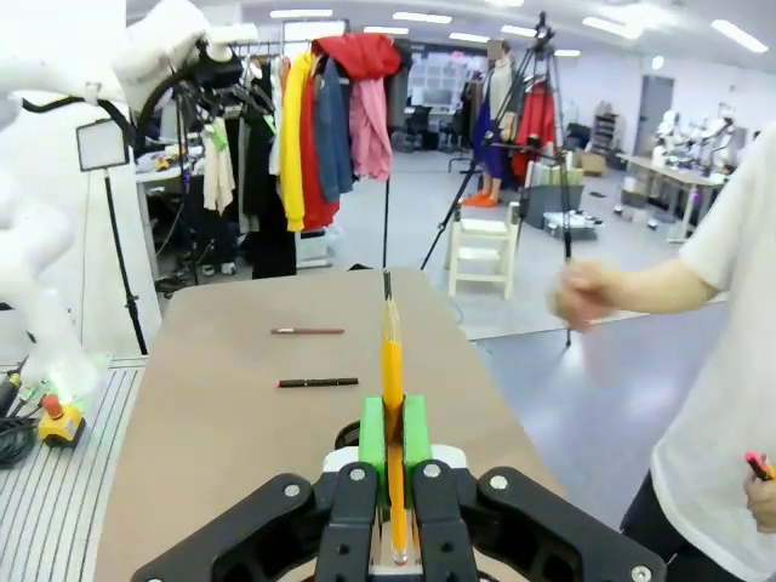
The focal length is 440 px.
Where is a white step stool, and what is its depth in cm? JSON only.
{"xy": [497, 230], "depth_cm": 273.4}
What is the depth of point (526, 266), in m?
3.33
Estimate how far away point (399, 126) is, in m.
2.05
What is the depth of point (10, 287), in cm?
60.2
